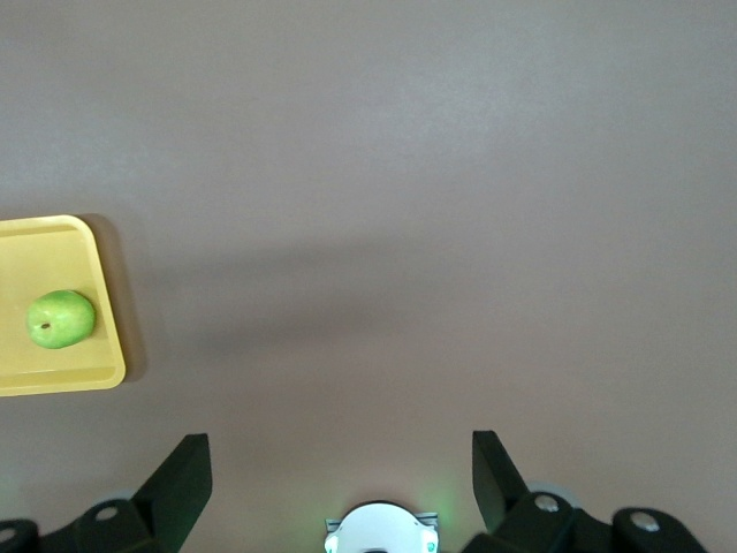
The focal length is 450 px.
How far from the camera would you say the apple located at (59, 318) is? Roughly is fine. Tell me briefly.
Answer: Depth: 61 cm.
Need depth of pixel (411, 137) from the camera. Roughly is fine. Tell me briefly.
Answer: 59 cm, roughly.
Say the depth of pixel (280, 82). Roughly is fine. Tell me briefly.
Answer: Close to 58 cm.
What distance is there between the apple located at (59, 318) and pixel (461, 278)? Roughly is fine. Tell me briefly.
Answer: The distance is about 56 cm.
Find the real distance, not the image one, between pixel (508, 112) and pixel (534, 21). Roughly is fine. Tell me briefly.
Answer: Close to 11 cm.
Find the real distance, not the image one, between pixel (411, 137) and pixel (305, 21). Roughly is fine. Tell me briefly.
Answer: My estimate is 20 cm.
